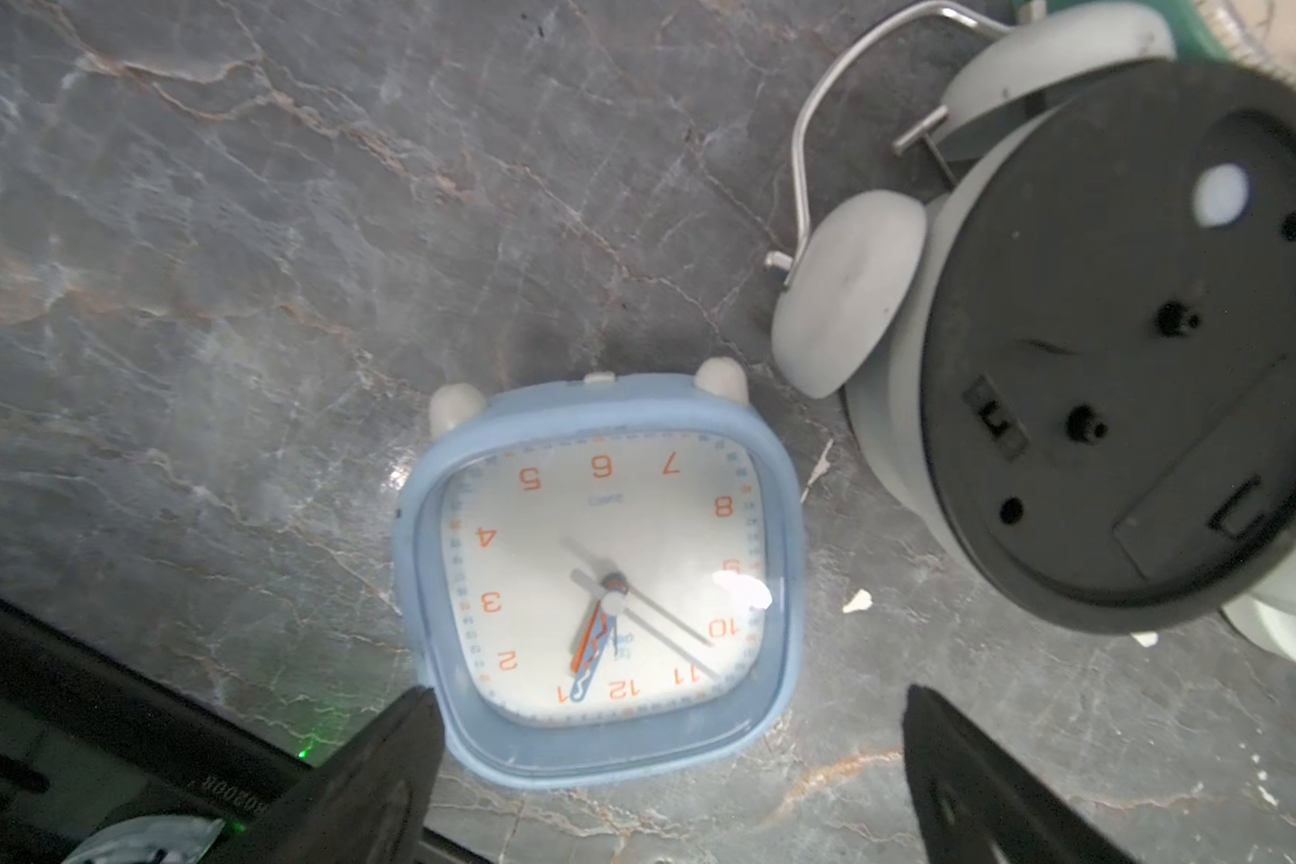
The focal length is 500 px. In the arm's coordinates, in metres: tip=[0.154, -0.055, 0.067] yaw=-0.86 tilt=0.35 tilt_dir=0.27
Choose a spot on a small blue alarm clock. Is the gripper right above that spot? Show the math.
Small blue alarm clock: at (599, 551)
Spot straight below the gripper: (657, 629)
Offset right in the image ≈ -0.014 m
Offset up in the image ≈ 0.020 m
Image right, in the arm's axes = (cos(yaw), sin(yaw)) = (cos(-0.86), sin(-0.86)) = (0.652, -0.758)
Image up, in the arm's axes = (-sin(yaw), cos(yaw)) = (0.758, 0.652)
Move = offset right * image right + offset up * image up = -0.014 * (0.652, -0.758) + 0.020 * (0.758, 0.652) = (0.006, 0.024) m
New position = tip + move = (0.154, -0.055) + (0.006, 0.024) = (0.160, -0.031) m
Distance to move = sqrt(0.006^2 + 0.024^2) = 0.025 m
Lined up (within 0.02 m)? 0.025 >= 0.02, so no
